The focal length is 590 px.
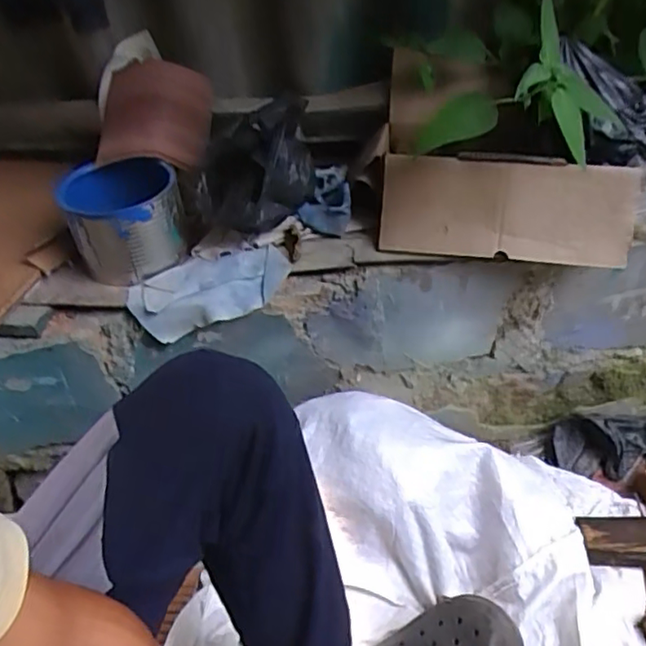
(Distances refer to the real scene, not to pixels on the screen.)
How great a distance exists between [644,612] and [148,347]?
759 mm

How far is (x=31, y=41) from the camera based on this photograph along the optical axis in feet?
2.93

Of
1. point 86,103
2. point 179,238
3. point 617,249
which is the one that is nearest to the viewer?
point 617,249

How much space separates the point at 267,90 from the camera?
1.00 m

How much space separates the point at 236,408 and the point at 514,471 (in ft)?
1.70

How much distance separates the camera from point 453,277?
2.706ft

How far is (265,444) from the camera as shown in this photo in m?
0.48

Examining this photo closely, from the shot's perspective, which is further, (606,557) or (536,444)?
(536,444)

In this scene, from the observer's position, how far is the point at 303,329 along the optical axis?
835mm

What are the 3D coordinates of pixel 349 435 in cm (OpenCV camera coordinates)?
(3.6, 15.1, 79.5)

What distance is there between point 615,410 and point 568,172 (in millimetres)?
459

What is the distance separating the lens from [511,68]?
882 mm

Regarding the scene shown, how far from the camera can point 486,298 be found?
0.86 metres

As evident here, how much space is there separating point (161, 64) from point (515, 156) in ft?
1.79

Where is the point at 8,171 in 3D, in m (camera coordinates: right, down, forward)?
(-0.552, -0.266, 1.041)

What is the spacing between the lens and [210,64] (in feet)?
3.34

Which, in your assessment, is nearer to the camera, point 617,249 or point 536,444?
point 617,249

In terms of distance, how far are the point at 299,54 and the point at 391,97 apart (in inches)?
6.18

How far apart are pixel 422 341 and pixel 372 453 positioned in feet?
0.67

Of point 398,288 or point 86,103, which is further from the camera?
point 86,103

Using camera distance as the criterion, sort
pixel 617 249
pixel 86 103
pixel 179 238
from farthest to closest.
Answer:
pixel 86 103
pixel 179 238
pixel 617 249

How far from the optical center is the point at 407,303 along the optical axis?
84.9cm

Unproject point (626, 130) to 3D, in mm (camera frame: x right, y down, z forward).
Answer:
(394, -250, 768)
